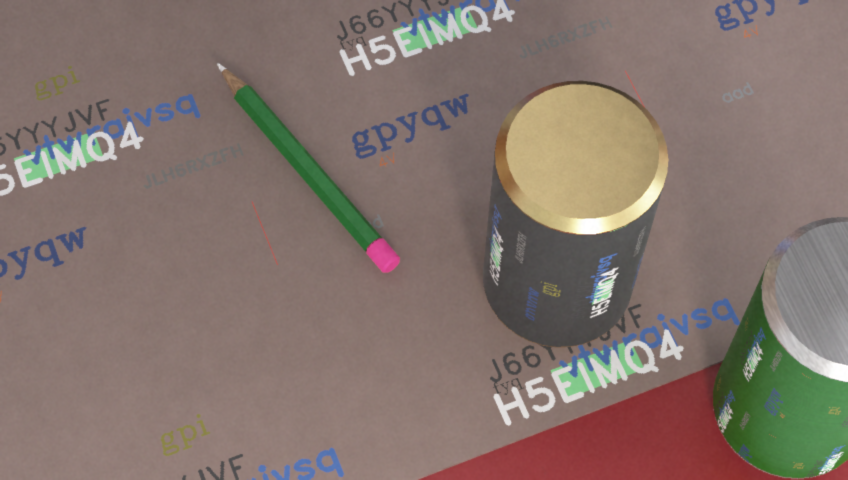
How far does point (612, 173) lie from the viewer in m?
0.656

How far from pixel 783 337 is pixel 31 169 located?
1.161 feet

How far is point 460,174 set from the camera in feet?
2.600

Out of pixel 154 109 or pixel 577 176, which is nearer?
pixel 577 176

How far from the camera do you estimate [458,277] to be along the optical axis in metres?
0.771

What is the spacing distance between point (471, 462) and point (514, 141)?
0.498 feet

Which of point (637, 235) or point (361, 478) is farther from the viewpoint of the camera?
point (361, 478)

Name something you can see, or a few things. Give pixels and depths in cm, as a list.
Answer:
- pencil (312,173): 78.1 cm

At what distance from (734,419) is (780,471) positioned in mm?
32

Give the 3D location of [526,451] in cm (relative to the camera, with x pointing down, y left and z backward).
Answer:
(9.0, -4.3, -73.9)

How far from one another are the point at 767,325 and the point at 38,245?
0.329 meters

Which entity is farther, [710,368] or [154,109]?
[154,109]

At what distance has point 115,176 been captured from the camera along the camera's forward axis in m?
0.790

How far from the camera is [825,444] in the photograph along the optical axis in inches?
27.10

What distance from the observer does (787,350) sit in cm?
63.0

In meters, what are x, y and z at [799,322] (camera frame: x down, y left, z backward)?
(0.030, -0.136, -0.631)

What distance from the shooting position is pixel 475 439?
739 millimetres

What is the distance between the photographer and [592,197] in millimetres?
651
